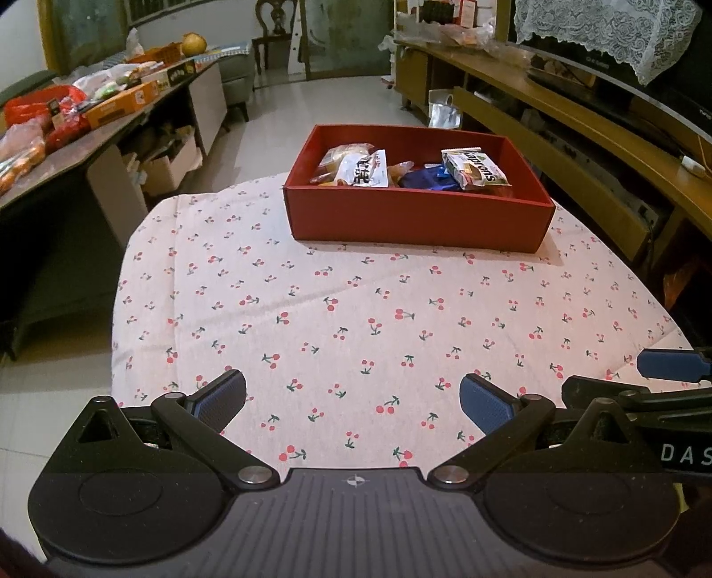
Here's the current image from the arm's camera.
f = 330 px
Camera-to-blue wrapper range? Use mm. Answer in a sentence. I'd say 396 mm.
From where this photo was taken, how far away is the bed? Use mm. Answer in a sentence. This photo doesn't show any bed.
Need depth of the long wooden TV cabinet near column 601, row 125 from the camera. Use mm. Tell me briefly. Around 396 mm.
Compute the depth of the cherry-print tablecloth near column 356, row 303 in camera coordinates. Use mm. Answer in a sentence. Its depth is about 304 mm.
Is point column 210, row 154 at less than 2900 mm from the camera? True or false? True
